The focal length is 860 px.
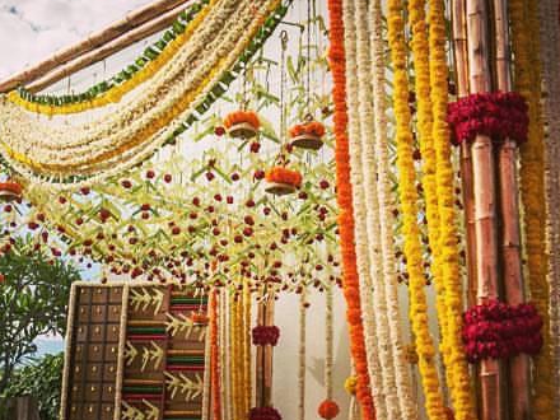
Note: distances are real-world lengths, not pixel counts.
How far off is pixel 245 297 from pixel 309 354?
1.02 metres

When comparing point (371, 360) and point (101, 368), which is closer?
point (371, 360)

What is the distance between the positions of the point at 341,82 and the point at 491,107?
0.86 m

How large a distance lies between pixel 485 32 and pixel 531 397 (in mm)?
1697

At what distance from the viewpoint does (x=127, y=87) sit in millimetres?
5582

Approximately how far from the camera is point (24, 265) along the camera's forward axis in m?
13.7

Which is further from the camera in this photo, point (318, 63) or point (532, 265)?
point (318, 63)

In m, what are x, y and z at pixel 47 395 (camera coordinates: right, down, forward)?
(-4.15, 3.31, 15.40)

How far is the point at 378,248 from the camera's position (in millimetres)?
4080

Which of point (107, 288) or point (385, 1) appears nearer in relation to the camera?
point (385, 1)

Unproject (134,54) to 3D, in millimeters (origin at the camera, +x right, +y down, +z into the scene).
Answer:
(-1129, -1209, 6687)

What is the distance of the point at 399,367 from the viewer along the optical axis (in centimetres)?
389

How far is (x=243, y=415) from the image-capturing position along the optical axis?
9.68 m

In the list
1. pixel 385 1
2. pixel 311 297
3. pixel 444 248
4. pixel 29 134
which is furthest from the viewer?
pixel 311 297

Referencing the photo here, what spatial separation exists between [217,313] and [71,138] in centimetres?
433

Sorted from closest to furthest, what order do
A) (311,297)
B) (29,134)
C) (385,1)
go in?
(385,1)
(29,134)
(311,297)

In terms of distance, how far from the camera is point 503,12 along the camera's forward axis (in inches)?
163

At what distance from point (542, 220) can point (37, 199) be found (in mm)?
4979

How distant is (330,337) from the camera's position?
9.39m

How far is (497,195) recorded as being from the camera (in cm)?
390

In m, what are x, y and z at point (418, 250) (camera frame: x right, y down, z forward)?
(0.60, 0.17, 3.74)

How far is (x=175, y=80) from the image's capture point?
17.3ft

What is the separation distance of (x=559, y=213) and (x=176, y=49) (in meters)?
2.54
